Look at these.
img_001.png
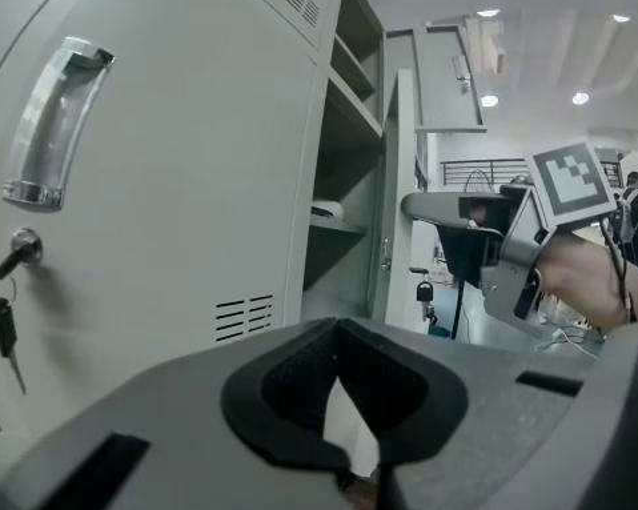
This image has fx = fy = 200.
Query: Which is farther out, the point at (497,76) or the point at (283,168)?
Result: point at (497,76)
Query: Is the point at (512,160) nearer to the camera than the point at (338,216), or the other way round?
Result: point at (338,216)
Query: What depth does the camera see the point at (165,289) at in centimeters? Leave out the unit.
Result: 13.8
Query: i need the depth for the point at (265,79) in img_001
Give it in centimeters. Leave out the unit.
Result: 16.5
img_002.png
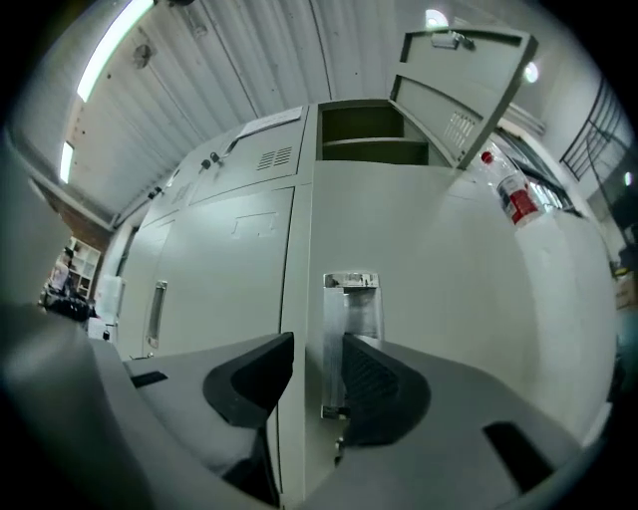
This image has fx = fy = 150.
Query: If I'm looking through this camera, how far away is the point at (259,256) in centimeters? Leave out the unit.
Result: 17.3
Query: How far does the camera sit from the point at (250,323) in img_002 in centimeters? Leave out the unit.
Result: 14.3
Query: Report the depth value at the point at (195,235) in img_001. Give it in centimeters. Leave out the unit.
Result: 15.1
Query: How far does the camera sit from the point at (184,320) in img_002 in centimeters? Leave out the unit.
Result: 15.7
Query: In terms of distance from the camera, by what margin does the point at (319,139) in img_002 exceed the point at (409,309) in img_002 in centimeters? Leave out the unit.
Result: 15.1
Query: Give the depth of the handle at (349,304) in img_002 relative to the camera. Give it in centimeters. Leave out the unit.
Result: 12.1
